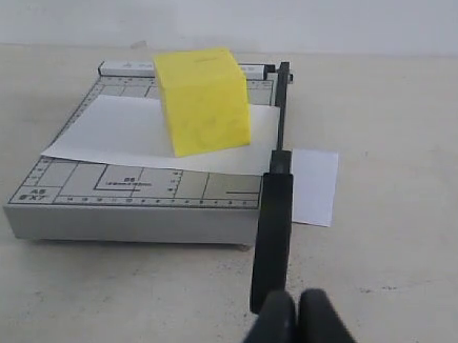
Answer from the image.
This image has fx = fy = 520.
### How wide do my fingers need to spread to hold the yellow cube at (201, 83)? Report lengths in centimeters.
6.3 cm

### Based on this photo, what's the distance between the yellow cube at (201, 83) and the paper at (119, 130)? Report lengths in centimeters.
Straight line: 10.3 cm.

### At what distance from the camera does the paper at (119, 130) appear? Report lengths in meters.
Approximately 0.435 m.

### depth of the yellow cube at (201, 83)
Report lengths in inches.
Estimated at 14.8 in.

